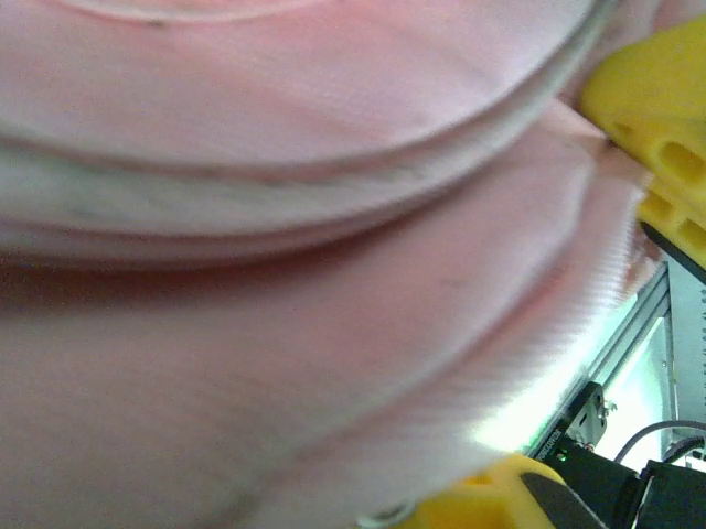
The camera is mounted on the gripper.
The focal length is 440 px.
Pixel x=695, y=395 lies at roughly 0.607 m from the camera.
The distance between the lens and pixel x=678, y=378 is 0.611 m.
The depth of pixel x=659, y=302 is 0.545 m.
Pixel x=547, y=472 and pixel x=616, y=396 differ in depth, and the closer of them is pixel x=547, y=472.
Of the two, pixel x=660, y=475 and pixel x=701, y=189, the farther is pixel x=660, y=475.
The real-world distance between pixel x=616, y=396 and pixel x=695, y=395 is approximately 0.222 m.
